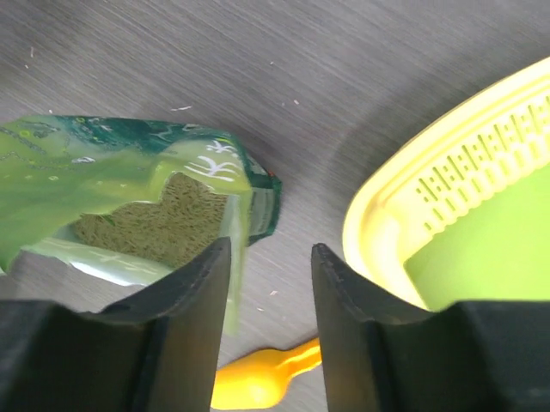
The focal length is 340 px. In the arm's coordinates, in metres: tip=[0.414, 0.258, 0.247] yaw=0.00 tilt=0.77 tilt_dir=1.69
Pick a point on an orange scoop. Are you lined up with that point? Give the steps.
Orange scoop: pixel (254, 381)
Going straight down, the gripper lands at: (297, 199)
Error right in the image ≈ -0.041 m
Error up in the image ≈ -0.202 m
Image right, in the arm's axes = (cos(yaw), sin(yaw)) = (cos(0.00), sin(0.00)) = (1.000, 0.000)
Image up, in the arm's axes = (-sin(yaw), cos(yaw)) = (0.000, 1.000)
Move = error right × image right + error up × image up = -0.041 × (1.000, 0.000) + (-0.202) × (0.000, 1.000) = (-0.041, -0.202) m
New position = tip + move = (0.414, 0.258) + (-0.041, -0.202) = (0.373, 0.056) m
Distance to move = √((-0.041)² + (-0.202)²) = 0.206 m
Lined up (within 0.02 m)? 0.206 ≥ 0.02, so no
